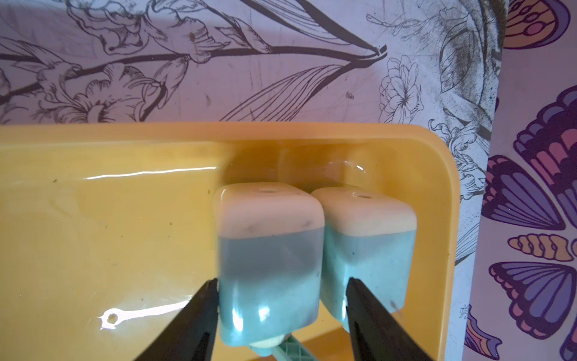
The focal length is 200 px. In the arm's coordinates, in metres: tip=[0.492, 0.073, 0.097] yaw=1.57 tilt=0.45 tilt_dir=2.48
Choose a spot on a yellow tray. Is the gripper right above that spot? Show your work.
Yellow tray: pixel (107, 191)
Going straight down, the gripper lands at: (283, 289)
Error right in the image ≈ -0.105 m
Error up in the image ≈ 0.035 m
Image right, in the arm's axes = (cos(yaw), sin(yaw)) = (cos(1.57), sin(1.57)) = (0.001, 1.000)
Image up, in the arm's axes = (-sin(yaw), cos(yaw)) = (-1.000, 0.001)
Move = error right * image right + error up * image up = -0.105 * (0.001, 1.000) + 0.035 * (-1.000, 0.001) = (-0.035, -0.105) m
New position = tip + move = (0.492, 0.073) + (-0.035, -0.105) = (0.457, -0.032) m
Distance to move = sqrt((-0.035)^2 + (-0.105)^2) = 0.111 m
Lined up (within 0.02 m)? 0.111 >= 0.02, so no
